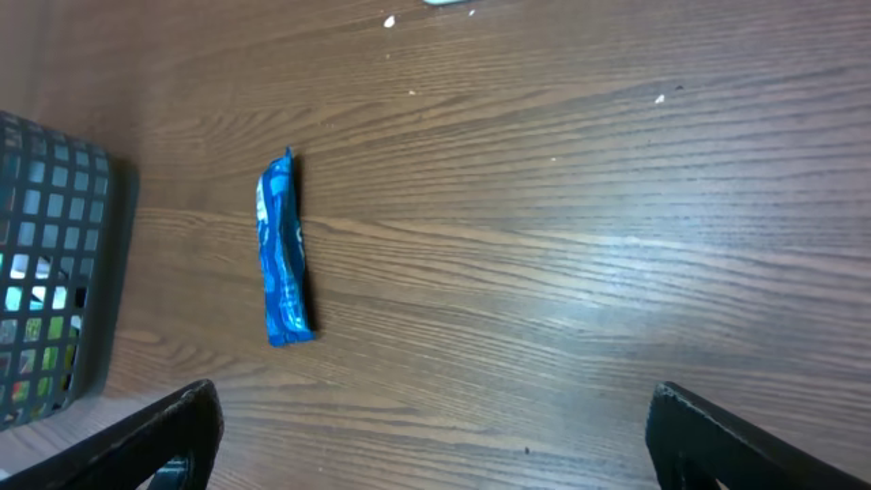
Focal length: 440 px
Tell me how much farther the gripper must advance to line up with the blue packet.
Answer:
329 millimeters
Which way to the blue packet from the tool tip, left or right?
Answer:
left
